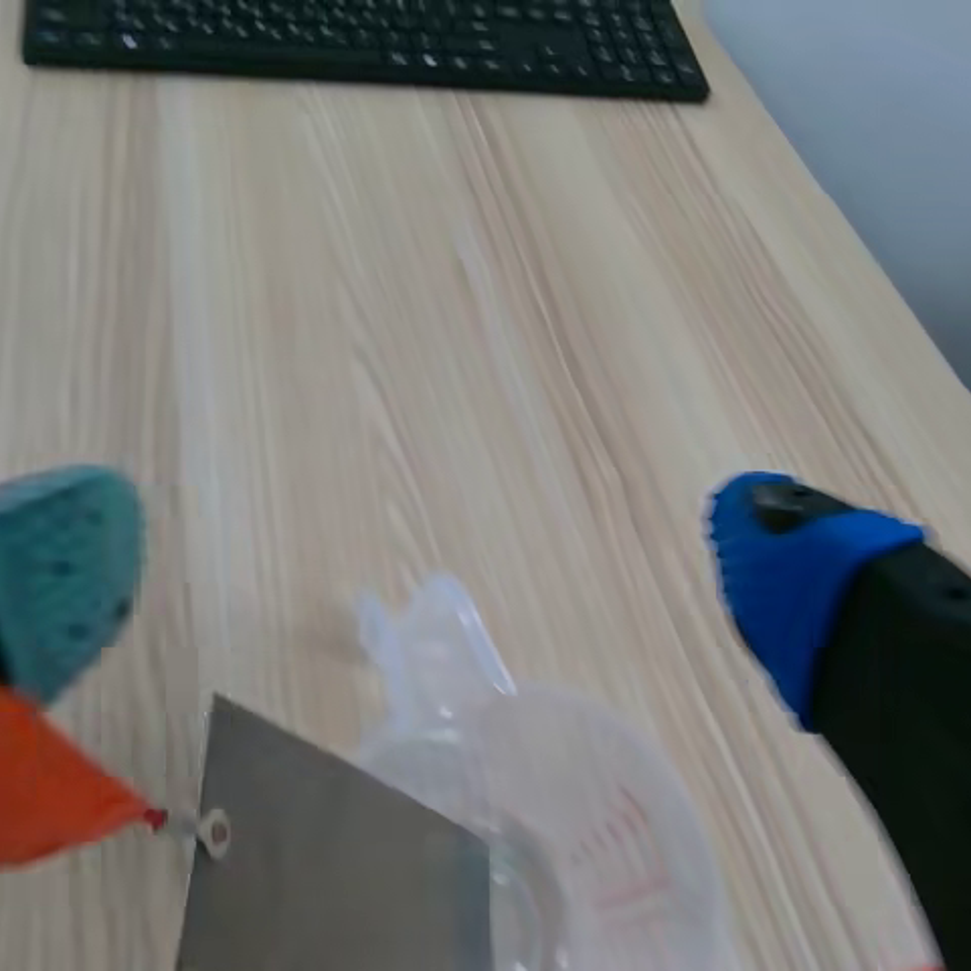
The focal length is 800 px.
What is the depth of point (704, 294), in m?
0.42
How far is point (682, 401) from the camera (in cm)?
37.9
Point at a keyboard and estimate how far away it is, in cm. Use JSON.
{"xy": [591, 49], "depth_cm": 51.9}
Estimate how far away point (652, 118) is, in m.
0.51
